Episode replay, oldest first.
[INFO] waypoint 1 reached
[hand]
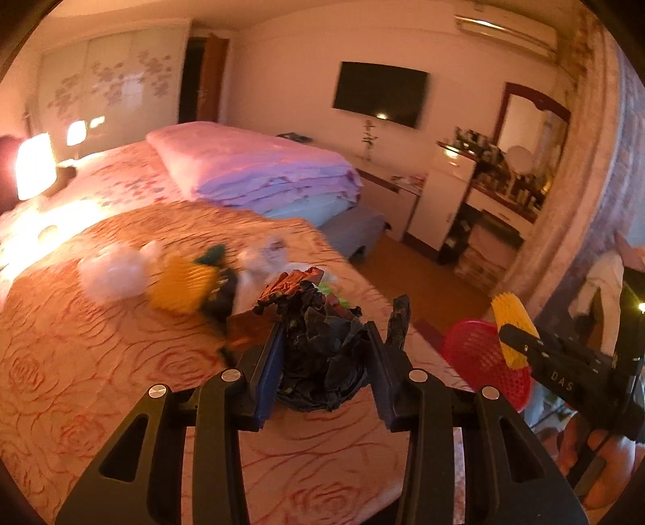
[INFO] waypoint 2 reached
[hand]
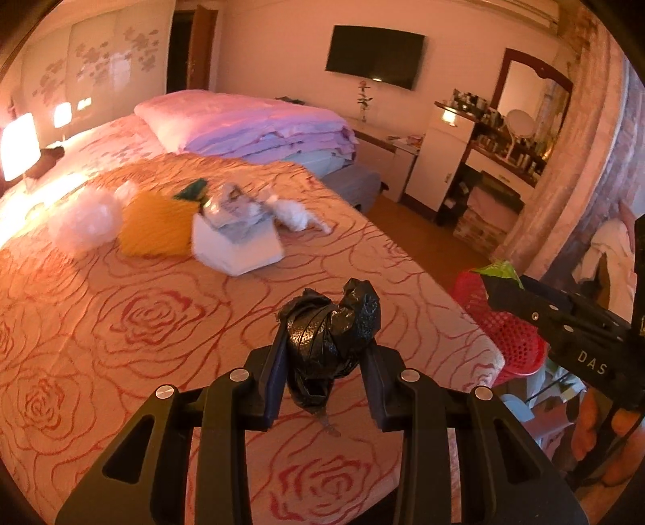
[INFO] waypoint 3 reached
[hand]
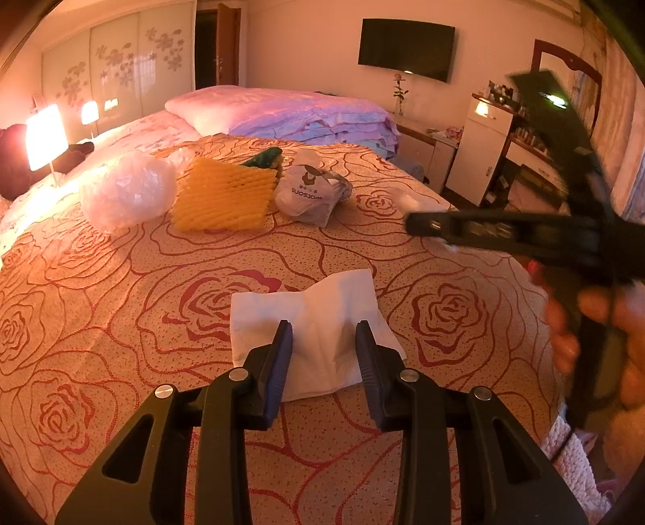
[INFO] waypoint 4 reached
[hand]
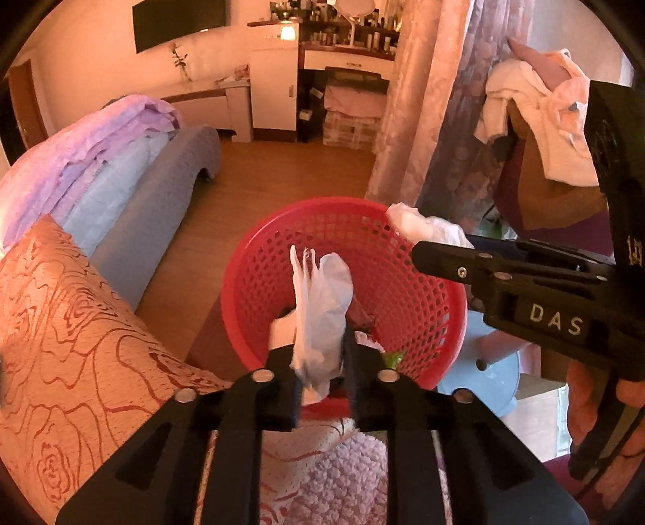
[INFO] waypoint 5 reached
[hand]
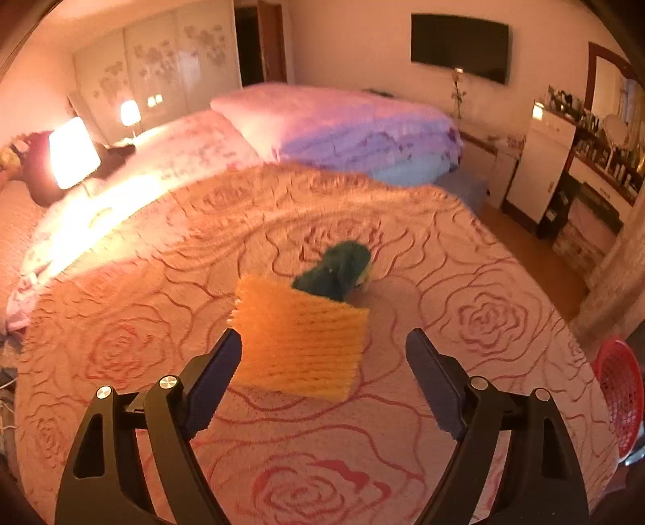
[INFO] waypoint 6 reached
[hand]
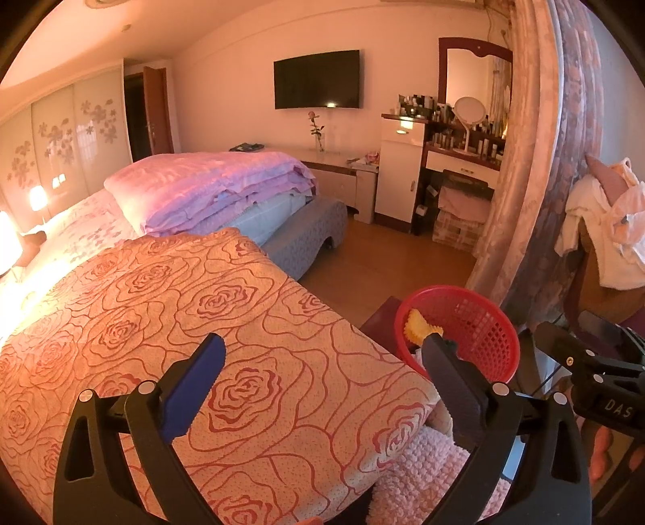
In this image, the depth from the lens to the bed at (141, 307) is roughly 0.272m.
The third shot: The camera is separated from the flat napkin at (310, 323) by 0.133m.
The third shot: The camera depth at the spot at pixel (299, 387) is 0.109m.
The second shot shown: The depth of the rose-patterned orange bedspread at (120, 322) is 0.145m.
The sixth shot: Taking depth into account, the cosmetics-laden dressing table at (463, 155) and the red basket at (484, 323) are 1.209m apart.
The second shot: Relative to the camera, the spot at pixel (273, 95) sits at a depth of 2.490m.
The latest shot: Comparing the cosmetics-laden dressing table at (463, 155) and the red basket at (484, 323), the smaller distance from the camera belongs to the red basket.
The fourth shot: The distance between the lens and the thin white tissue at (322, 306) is 0.105m.
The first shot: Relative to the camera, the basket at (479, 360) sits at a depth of 0.410m.
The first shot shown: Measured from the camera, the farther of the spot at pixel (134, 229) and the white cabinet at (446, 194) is the white cabinet at (446, 194).
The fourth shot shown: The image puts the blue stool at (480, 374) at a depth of 0.417m.
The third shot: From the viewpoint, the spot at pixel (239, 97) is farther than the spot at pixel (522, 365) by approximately 0.718m.
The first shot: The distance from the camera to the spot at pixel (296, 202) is 0.970m.
